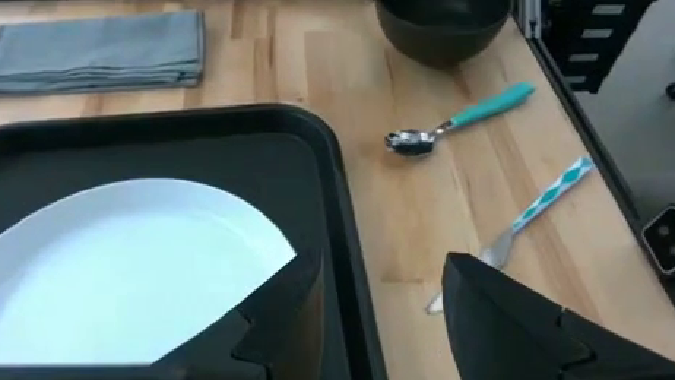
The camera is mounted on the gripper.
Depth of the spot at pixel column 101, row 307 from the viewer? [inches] 13.7 in
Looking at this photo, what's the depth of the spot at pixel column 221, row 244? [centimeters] 38.1 cm
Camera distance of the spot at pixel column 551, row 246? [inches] 15.6 in
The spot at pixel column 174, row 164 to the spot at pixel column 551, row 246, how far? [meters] 0.341 m
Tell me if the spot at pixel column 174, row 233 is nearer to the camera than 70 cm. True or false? True
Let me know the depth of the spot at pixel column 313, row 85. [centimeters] 51.0 cm
